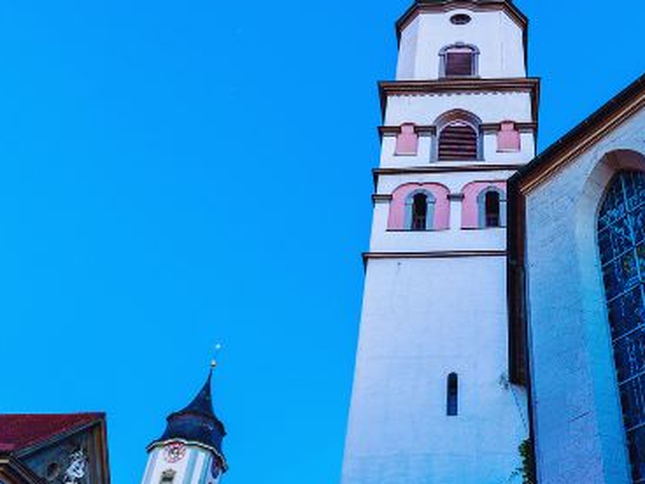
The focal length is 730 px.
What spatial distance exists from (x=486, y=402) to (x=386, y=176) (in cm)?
942

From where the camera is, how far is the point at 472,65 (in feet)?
95.8

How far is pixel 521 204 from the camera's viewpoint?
37.5 feet

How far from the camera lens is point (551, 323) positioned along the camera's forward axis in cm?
923

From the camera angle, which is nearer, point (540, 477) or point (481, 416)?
point (540, 477)

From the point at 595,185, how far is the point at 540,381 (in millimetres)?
3065

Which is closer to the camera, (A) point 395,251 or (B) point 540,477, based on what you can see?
(B) point 540,477

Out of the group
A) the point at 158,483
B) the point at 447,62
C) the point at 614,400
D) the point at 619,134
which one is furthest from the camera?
the point at 158,483

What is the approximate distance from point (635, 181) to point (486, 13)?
2323 cm

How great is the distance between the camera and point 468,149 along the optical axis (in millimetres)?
25486

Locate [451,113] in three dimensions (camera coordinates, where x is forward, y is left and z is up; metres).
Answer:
(26.69, -4.75, 4.66)

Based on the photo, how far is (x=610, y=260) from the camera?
30.7ft

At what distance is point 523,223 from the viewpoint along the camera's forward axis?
448 inches

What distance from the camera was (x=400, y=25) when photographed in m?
32.6

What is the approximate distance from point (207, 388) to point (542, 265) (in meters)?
41.2

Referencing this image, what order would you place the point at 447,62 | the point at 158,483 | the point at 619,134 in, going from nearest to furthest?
the point at 619,134 → the point at 447,62 → the point at 158,483

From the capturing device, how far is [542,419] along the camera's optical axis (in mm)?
8510

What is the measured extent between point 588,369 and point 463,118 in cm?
1940

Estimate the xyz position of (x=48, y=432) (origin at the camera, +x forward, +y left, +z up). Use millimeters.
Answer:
(20502, 7279, -5171)

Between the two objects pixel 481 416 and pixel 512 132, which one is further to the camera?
pixel 512 132

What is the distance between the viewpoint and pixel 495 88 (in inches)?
1062

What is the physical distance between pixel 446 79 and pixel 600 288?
63.8 ft

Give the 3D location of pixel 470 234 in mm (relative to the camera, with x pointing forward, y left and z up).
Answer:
(22109, -4574, 245)
